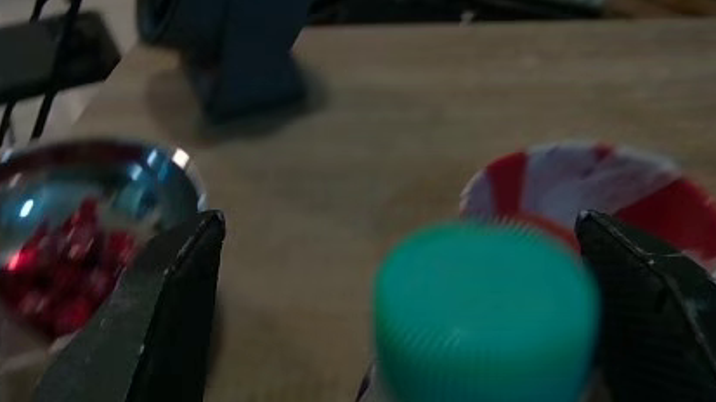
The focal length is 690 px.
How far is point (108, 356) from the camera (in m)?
0.070
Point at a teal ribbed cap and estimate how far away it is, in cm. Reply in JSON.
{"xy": [484, 307], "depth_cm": 8.6}
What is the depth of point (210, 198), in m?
0.464
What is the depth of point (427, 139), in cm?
50.8
